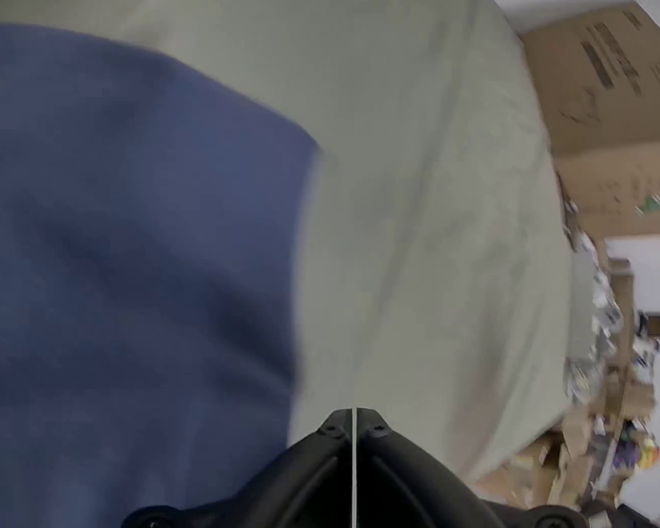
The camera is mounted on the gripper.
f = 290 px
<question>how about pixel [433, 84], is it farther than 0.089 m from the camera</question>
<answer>yes</answer>
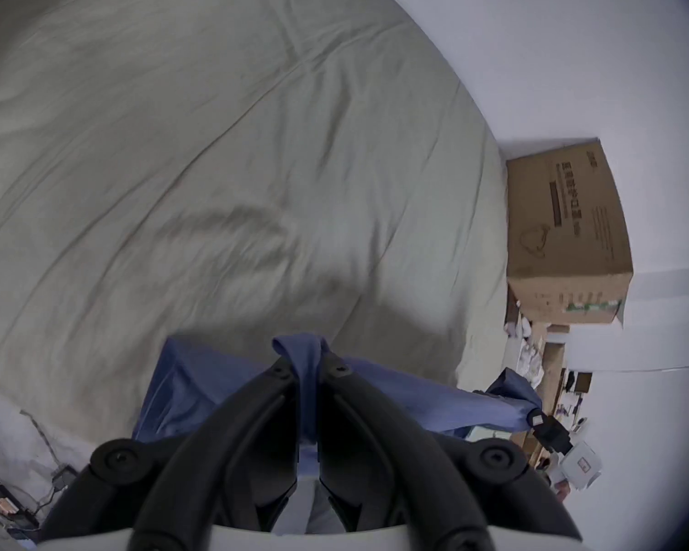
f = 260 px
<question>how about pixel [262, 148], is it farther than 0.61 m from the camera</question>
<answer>no</answer>
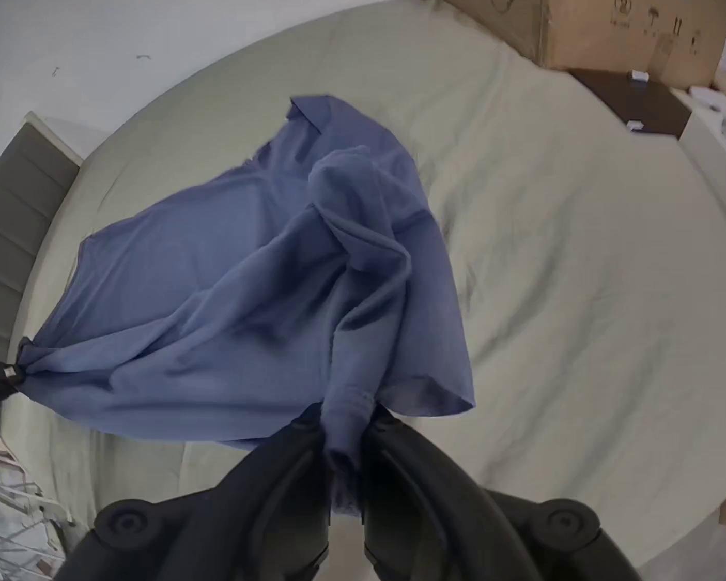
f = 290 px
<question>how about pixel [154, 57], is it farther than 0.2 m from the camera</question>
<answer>yes</answer>
